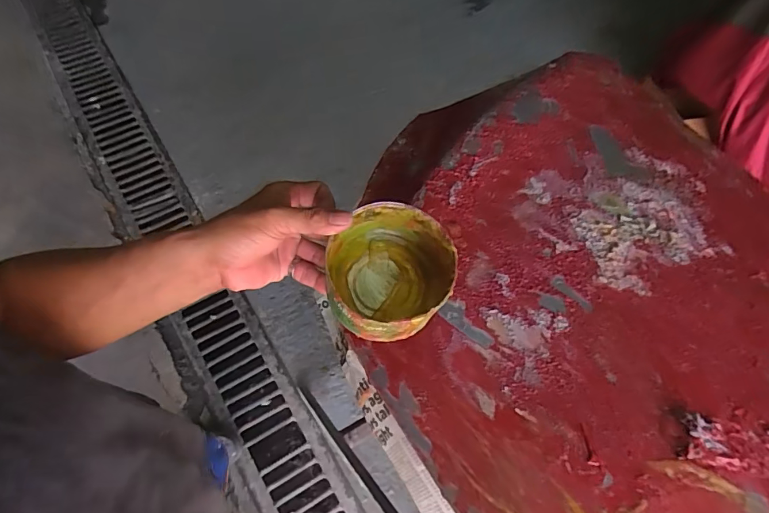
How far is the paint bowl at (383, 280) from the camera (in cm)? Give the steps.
Endpoints: (391, 201), (391, 342)
Real size ≈ 11.7 cm
Size in pixels = 342 - 201 = 141 px
Focal length ≈ 440 px
Depth = focal length * real size / size in pixels = 440 * 11.7 / 141 = 36.5 cm
